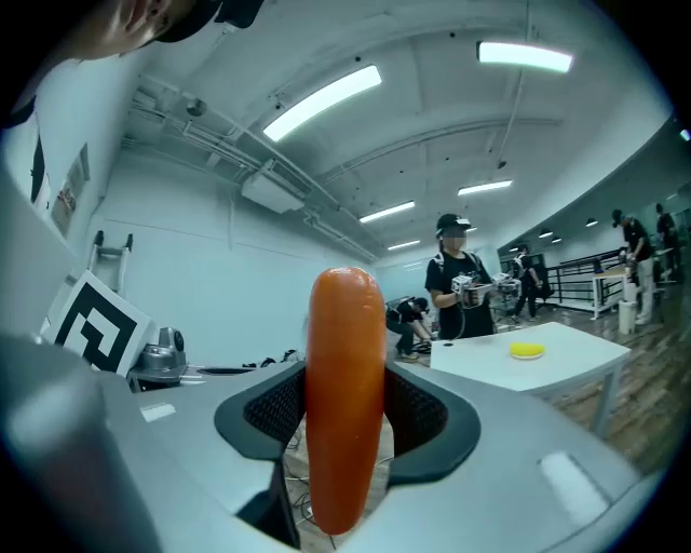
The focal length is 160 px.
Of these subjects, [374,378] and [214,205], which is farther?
[214,205]

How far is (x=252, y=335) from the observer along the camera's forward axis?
1.796 metres

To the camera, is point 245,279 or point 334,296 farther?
point 245,279

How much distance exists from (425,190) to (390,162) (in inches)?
52.66

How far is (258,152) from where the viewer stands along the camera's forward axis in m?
1.579

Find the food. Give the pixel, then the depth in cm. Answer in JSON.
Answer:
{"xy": [346, 399], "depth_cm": 7.2}

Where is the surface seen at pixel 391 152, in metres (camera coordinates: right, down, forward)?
(0.751, -2.044, 2.251)

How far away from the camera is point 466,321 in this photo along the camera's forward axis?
0.842m

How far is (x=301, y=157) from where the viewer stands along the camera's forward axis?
6.870 ft

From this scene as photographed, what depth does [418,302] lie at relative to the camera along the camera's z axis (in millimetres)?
2176

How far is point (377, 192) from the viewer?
10.659 ft

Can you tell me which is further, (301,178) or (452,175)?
(452,175)

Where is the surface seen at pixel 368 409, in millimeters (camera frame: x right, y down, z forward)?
(13, 71, 74)

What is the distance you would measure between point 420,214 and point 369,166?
96.02 inches

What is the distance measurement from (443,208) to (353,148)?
3.271m

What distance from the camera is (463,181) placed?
2944mm

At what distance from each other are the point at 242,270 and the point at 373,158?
2504 mm

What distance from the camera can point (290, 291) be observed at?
2442 millimetres
